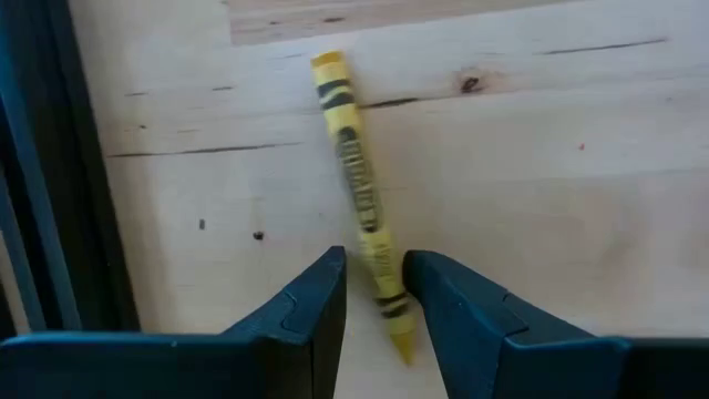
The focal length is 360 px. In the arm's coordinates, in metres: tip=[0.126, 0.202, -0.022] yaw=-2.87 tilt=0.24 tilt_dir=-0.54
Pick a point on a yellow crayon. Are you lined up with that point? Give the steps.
Yellow crayon: at (360, 200)
Spot straight below the gripper: (389, 265)
Error right in the picture ≈ -0.006 m
Error up in the picture ≈ 0.022 m
Picture right, in the arm's axes = (cos(yaw), sin(yaw)) = (cos(-2.87), sin(-2.87)) = (-0.963, -0.268)
Picture up, in the arm's axes = (-sin(yaw), cos(yaw)) = (0.268, -0.963)
Move = error right · picture right + error up · picture up = -0.006 · (-0.963, -0.268) + 0.022 · (0.268, -0.963) = (0.012, -0.020) m
New position = tip + move = (0.126, 0.202) + (0.012, -0.020) = (0.138, 0.182) m
Distance to move = √(0.012² + (-0.020)²) = 0.023 m
Lined up (within 0.02 m)? 0.023 ≥ 0.02, so no
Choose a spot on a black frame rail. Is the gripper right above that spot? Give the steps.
Black frame rail: at (44, 166)
Spot straight below the gripper: (389, 265)
Error right in the picture ≈ -0.093 m
Error up in the picture ≈ 0.031 m
Picture right, in the arm's axes = (cos(yaw), sin(yaw)) = (cos(-2.87), sin(-2.87)) = (-0.963, -0.268)
Picture up, in the arm's axes = (-sin(yaw), cos(yaw)) = (0.268, -0.963)
Move = error right · picture right + error up · picture up = -0.093 · (-0.963, -0.268) + 0.031 · (0.268, -0.963) = (0.098, -0.005) m
New position = tip + move = (0.126, 0.202) + (0.098, -0.005) = (0.224, 0.197) m
Distance to move = √(0.098² + (-0.005)²) = 0.098 m
Lined up (within 0.02 m)? 0.098 ≥ 0.02, so no
